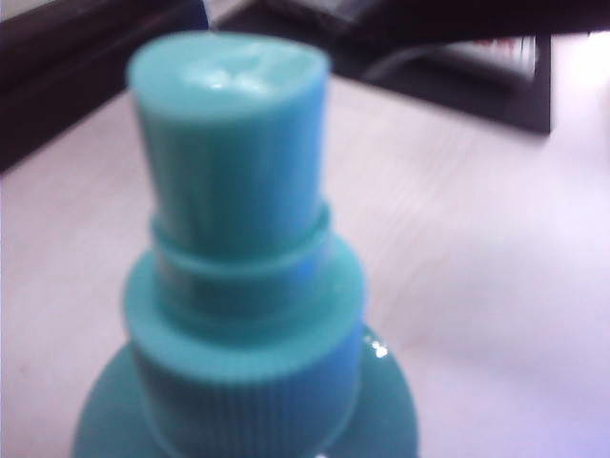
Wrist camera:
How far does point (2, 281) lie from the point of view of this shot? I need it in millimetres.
Relative to the camera, point (2, 281) sits at a depth of 175 millimetres.
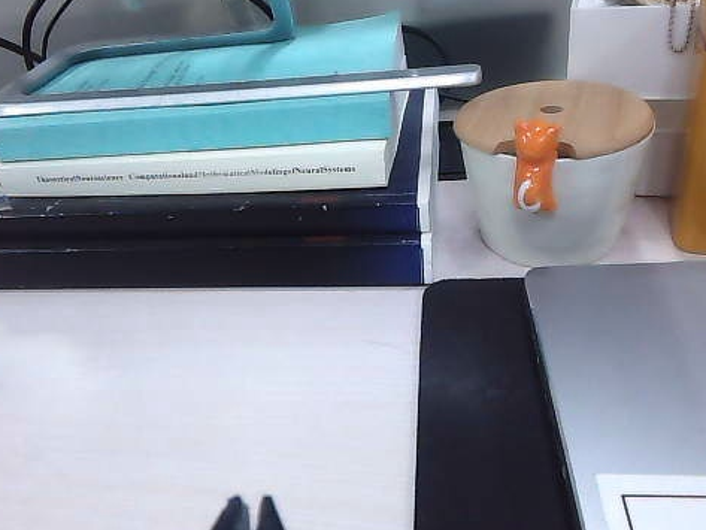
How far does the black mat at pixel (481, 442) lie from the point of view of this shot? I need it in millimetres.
Relative to the camera, the black mat at pixel (481, 442) sits at a depth of 287 millimetres.
